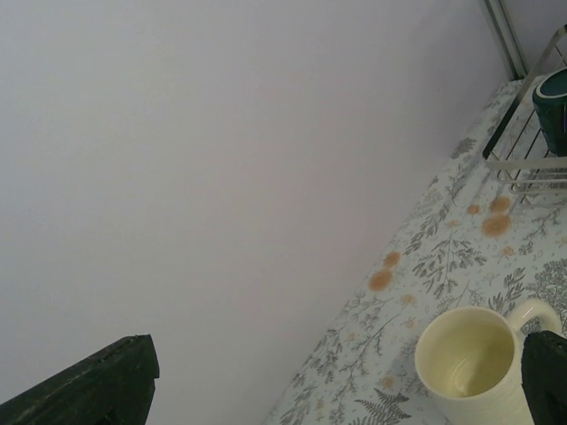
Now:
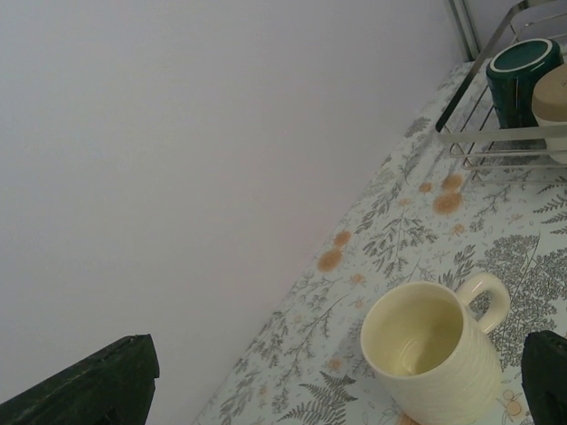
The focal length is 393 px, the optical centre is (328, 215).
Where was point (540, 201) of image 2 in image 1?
out of view
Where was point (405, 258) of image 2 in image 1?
[455, 279]
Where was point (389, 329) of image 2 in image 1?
[441, 351]
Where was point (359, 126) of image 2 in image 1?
[406, 150]
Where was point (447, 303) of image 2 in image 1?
[498, 327]
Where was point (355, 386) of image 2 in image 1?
[409, 404]
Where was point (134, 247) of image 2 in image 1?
[205, 271]
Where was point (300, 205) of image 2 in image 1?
[352, 228]
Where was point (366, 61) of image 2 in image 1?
[412, 88]
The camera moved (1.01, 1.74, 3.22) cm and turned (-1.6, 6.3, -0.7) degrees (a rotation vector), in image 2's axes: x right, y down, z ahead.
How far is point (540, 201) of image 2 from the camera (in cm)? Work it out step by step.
Same point in image 1: out of view, so can't triangulate
Estimated depth ≈ 44.4 cm
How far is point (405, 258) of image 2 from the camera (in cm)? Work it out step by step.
Same point in image 1: (455, 279)
Lens distortion: small
With the camera's turn undone = (455, 279) rotated by (1.6, -6.3, 0.7) degrees = (408, 267)
Parallax in y = 267 - 258 = 9 px, too small to triangulate
Estimated depth ≈ 48.8 cm
